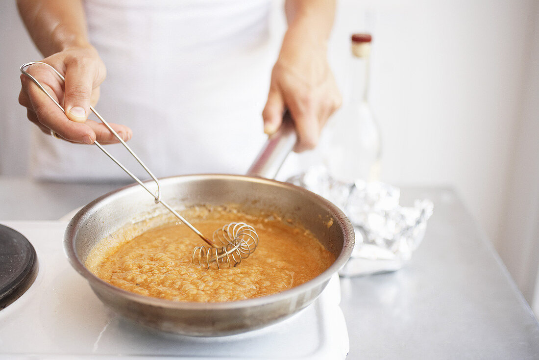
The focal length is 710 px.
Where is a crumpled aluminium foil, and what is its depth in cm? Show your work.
Pixel: (372, 219)
Opposite edges: (310, 168), (412, 252)
Size in pixels = sqrt((412 - 310)**2 + (252 - 168)**2) = 132 px
Physical size ~ 14.3 cm
Depth = focal length * physical size / size in pixels = 710 * 14.3 / 132 = 76.9 cm
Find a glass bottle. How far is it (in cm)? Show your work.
Pixel: (355, 124)
Opposite edges: (352, 181), (361, 33)
Size in pixels = sqrt((361 - 352)**2 + (181 - 33)**2) = 148 px
Physical size ~ 20.9 cm
Depth = focal length * physical size / size in pixels = 710 * 20.9 / 148 = 100.3 cm
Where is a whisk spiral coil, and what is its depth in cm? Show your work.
Pixel: (228, 246)
Opposite edges: (193, 262), (256, 232)
Size in pixels = sqrt((256 - 193)**2 + (262 - 232)**2) = 70 px
Physical size ~ 6.3 cm
Depth = focal length * physical size / size in pixels = 710 * 6.3 / 70 = 63.9 cm
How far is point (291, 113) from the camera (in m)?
0.836
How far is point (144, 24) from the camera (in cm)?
96.2
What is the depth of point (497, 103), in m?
1.362
